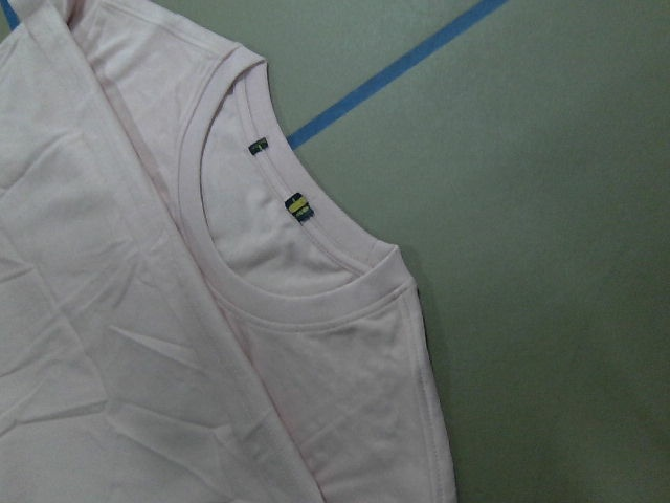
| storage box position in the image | Not found |
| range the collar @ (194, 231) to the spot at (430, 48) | 17.7 cm |
